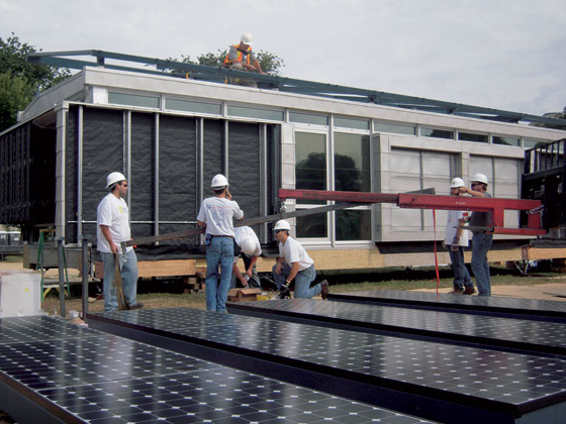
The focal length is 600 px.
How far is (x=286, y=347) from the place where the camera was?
3.13m

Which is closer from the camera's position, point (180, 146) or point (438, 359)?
point (438, 359)

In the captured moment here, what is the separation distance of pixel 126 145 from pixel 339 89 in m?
7.53

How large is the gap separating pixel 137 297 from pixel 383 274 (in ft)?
27.9

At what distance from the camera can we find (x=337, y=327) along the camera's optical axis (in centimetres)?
426

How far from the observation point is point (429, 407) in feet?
7.67

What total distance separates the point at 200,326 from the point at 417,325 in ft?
4.71

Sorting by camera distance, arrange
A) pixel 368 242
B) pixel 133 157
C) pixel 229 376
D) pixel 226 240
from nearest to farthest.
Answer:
pixel 229 376
pixel 226 240
pixel 133 157
pixel 368 242

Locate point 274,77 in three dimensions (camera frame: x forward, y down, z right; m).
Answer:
(14.61, -3.31, -0.21)

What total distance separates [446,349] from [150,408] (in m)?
1.71

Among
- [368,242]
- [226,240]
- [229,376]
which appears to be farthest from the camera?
[368,242]

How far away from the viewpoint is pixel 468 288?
982 centimetres

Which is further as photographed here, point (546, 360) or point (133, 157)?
point (133, 157)

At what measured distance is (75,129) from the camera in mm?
10566

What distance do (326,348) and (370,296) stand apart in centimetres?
290

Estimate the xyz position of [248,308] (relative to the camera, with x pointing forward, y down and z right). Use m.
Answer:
(5.11, 0.83, -0.30)

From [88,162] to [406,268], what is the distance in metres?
11.5

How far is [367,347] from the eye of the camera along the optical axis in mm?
3140

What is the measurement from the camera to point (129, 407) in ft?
6.53

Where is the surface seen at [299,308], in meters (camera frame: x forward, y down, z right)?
(4.84, 0.78, 0.14)

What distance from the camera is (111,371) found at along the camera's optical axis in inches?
101

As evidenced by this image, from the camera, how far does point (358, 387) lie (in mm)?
2561
